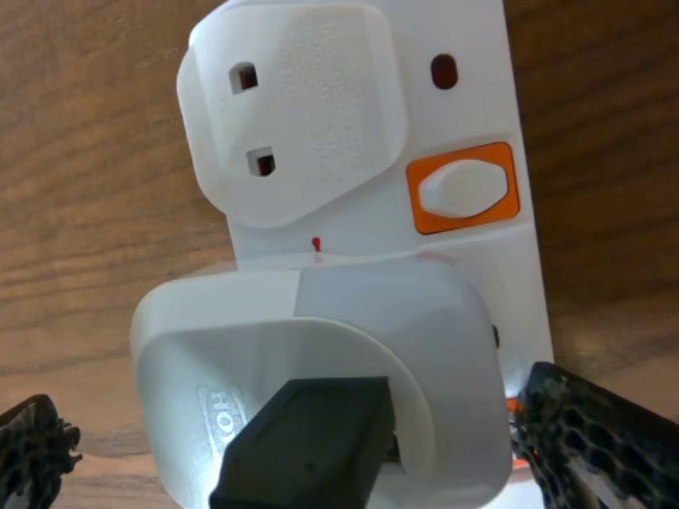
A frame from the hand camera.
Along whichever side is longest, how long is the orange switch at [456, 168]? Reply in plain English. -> Maybe 2.2 cm.
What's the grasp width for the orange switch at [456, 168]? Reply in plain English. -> Probably around 1.5 cm.
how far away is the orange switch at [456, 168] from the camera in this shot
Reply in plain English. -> Close to 9.3 cm.
